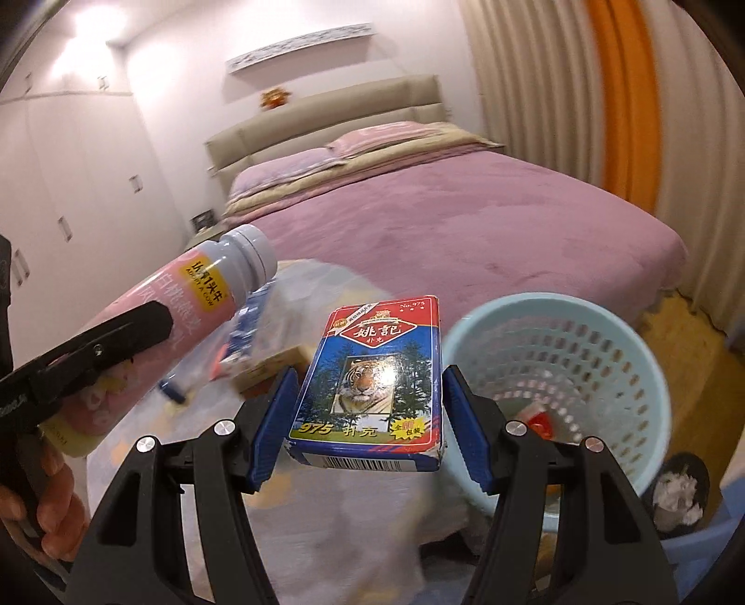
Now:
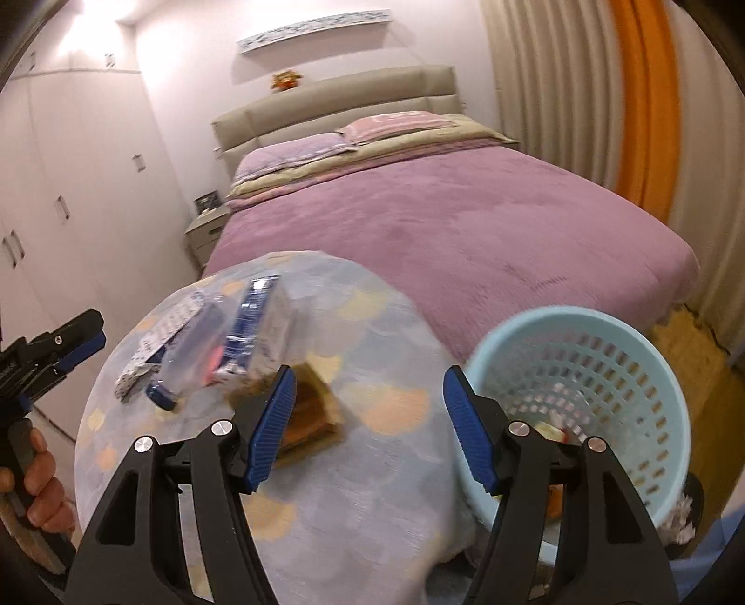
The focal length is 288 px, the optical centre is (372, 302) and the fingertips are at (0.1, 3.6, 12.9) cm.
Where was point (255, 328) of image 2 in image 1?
[255, 324]
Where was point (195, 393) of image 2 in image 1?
[203, 388]
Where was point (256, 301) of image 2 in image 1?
[255, 303]
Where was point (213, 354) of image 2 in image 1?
[218, 351]
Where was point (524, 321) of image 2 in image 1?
[496, 307]
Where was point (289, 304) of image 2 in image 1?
[285, 305]
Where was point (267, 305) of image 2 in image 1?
[265, 306]
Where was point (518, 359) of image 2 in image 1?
[495, 344]
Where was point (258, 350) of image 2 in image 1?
[259, 342]
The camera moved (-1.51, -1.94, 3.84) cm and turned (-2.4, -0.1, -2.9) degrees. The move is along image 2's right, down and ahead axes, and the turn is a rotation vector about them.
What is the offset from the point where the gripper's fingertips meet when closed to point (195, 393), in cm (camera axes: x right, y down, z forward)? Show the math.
Same point in image 1: (203, 388)
Lens distortion: too large to triangulate
Depth by eye ~ 27.1 cm
Right of the camera ~ -20.2 cm
Down from the camera ~ 10.5 cm
From the fingertips = (right, down, depth) - fingertips = (-20.2, 10.5, 27.1) - (0.1, 3.6, 12.9) = (-20.3, 6.9, 14.2) cm
If I closed now, would that point be between the fingertips? no
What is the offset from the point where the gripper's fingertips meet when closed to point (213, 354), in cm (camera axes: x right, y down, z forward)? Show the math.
Same point in image 1: (218, 351)
Lens distortion: large, but it mostly cancels out here
Corrected for the turn = (218, 351) rotated by (2.4, 0.1, 2.9) degrees = (218, 331)
Parallax in y = 331 - 354 = -23 px
Pixels from centre = 331 - 302 = 29 px
Depth = (focal length * move down - pixels from centre * move ahead) / parallax = (288 * (-1.94) - 29 * 3.84) / (-23) = (-558.72 - 111.36) / (-23) = -670.08 / (-23) = 29.1 cm
Right of the camera ~ -18.3 cm
Down from the camera ~ 6.1 cm
From the fingertips = (right, down, depth) - fingertips = (-18.3, 6.1, 29.1) - (0.1, 3.6, 12.9) = (-18.4, 2.5, 16.2) cm
If I closed now, would that point be between the fingertips? no
